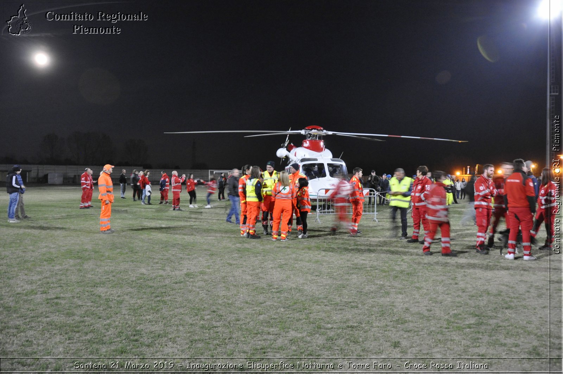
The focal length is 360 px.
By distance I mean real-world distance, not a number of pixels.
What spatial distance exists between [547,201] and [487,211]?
1.62 m

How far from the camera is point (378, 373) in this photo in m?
3.14

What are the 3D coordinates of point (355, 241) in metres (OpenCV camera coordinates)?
(1.98, 1.46, 9.55)

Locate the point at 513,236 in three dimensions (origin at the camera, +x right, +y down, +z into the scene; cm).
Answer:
(479, 101, 732)

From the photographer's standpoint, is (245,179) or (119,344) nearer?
(119,344)

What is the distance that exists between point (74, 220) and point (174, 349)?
39.1ft

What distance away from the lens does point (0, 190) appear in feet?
121

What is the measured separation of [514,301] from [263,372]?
3.74 m

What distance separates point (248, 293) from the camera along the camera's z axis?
16.9ft

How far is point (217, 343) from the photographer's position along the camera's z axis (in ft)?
11.8

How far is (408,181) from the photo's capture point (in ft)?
31.0

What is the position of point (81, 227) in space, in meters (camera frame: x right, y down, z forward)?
(-6.54, 1.33, 11.62)

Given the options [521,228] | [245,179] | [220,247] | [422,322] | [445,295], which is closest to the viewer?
[422,322]

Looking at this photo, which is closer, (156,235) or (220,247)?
(220,247)

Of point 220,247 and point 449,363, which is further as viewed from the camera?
point 220,247

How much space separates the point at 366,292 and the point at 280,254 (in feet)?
9.45

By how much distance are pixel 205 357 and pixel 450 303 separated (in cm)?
330

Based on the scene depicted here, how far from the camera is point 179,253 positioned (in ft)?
26.0

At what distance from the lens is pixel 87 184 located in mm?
17906

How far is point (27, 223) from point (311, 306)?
39.5 ft

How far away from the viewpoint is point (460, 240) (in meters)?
9.77

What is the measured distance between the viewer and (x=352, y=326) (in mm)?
4008

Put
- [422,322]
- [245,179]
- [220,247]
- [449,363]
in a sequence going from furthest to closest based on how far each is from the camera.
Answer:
1. [245,179]
2. [220,247]
3. [422,322]
4. [449,363]
